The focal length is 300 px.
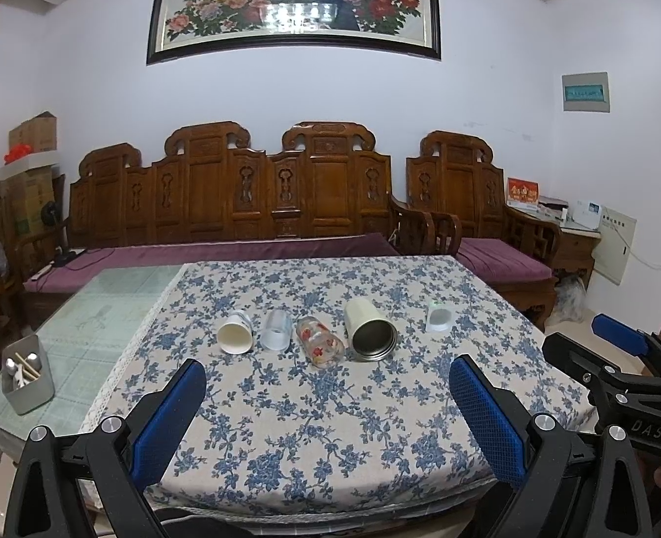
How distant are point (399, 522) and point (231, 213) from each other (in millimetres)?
1583

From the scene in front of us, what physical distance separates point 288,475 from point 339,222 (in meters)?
1.45

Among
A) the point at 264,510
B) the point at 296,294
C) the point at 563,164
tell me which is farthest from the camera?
the point at 563,164

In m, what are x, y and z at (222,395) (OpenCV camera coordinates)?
(-0.184, 0.213, 0.458)

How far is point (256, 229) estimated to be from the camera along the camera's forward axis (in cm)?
162.5

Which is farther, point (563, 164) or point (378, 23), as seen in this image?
point (563, 164)

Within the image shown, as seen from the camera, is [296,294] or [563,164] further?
[563,164]

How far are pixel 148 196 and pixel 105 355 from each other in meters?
1.32

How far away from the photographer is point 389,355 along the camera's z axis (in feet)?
1.88

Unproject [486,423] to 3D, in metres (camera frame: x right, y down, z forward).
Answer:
(0.052, 0.051, 0.082)

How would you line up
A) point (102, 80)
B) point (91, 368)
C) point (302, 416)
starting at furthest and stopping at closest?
point (102, 80) > point (91, 368) > point (302, 416)

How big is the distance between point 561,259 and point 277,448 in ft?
5.69

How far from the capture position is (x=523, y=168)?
5.649 feet

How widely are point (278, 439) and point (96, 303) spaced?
0.73m

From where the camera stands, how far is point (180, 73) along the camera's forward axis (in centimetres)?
135.8

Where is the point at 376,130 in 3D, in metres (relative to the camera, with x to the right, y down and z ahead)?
(0.268, -0.804, 1.616)

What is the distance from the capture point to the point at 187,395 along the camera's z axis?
0.10 metres

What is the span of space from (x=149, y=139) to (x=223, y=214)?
70.6cm

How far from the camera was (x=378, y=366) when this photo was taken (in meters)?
0.54

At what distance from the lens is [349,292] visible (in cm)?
82.2

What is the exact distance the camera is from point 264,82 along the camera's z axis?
4.773 feet

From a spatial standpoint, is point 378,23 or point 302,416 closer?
point 302,416

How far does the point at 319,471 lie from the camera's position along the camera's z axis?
333 millimetres
